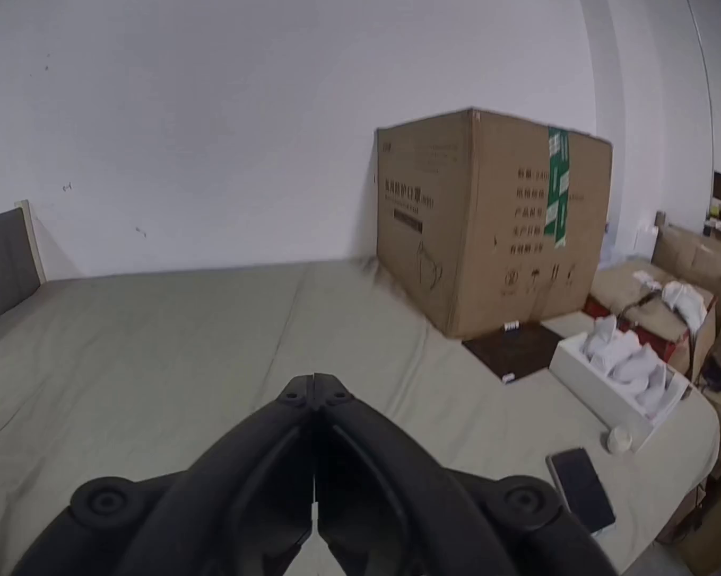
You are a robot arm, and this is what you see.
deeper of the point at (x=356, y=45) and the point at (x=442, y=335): The point at (x=356, y=45).
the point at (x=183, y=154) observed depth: 863 mm.
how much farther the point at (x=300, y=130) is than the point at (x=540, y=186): 361 mm.
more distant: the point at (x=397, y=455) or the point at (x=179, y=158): The point at (x=179, y=158).
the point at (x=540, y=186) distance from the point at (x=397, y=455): 703 mm.
